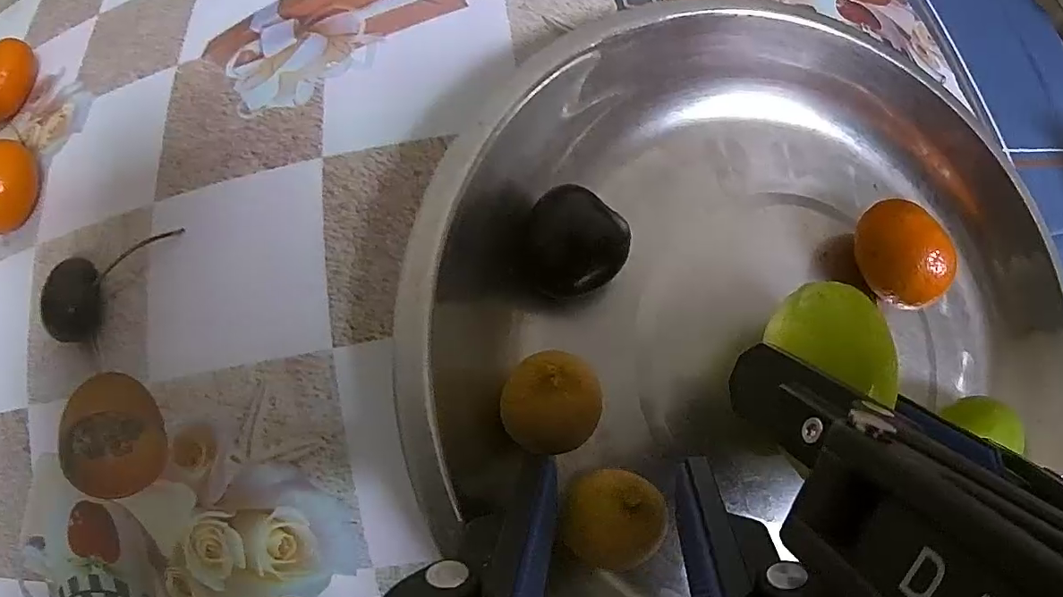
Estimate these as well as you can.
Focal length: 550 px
the dark fruit at pixel x=573, y=235 depth estimate: 139 millimeters
estimated width of the dark fruit at pixel x=573, y=235: 28 millimeters
the steel bowl distance from viewpoint: 180 millimeters
distance between the brownish-yellow fruit at pixel x=553, y=400 and the dark fruit at pixel x=573, y=235: 42 millimeters
